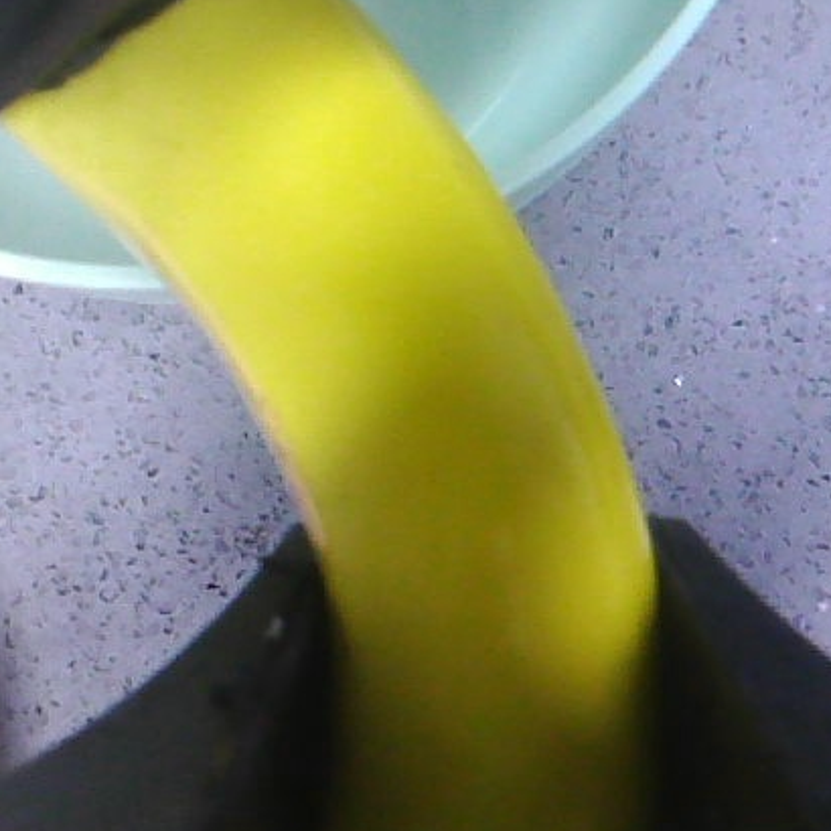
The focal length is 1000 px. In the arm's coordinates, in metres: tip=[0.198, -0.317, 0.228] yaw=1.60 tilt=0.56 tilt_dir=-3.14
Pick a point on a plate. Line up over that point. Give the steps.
Plate: pixel (536, 25)
Spot straight below the gripper: (482, 645)
Offset right in the image ≈ 0.013 m
Offset up in the image ≈ 0.130 m
Image right, in the arm's axes = (cos(yaw), sin(yaw)) = (cos(1.60), sin(1.60)) = (-0.029, 1.000)
Image up, in the arm's axes = (-sin(yaw), cos(yaw)) = (-1.000, -0.029)
Move = offset right × image right + offset up × image up = 0.013 × (-0.029, 1.000) + 0.130 × (-1.000, -0.029) = (-0.130, 0.009) m
Goal = tip + move = (0.198, -0.317) + (-0.130, 0.009) = (0.068, -0.308) m
Length of the move = √((-0.130)² + 0.009²) = 0.130 m
Already lined up (within 0.02 m)? 0.130 ≥ 0.02, so no
